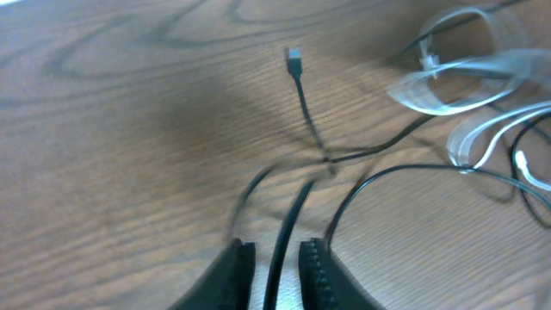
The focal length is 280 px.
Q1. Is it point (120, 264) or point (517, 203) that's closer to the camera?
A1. That would be point (120, 264).

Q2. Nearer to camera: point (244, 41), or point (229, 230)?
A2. Going with point (229, 230).

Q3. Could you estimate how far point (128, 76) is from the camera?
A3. Close to 30.5 cm.

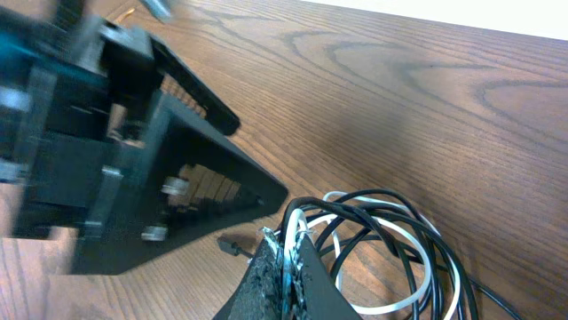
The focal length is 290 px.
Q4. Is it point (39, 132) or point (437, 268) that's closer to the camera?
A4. That would be point (39, 132).

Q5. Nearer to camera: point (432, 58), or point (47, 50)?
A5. Going with point (47, 50).

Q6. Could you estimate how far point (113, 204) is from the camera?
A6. Close to 9.3 cm.

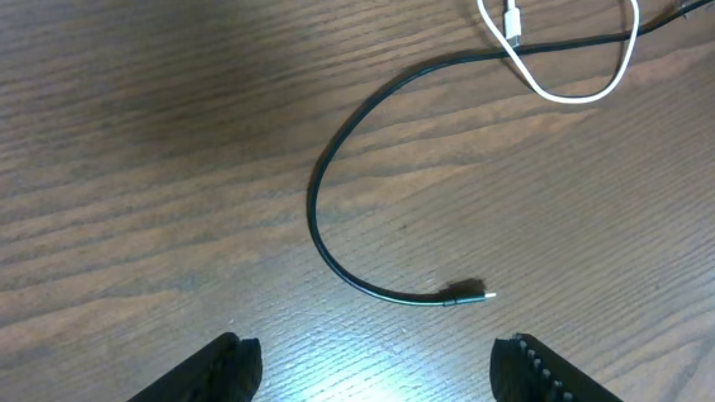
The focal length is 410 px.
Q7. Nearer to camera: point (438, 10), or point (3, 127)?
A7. Going with point (3, 127).

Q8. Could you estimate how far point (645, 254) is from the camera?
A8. Close to 27.5 cm.

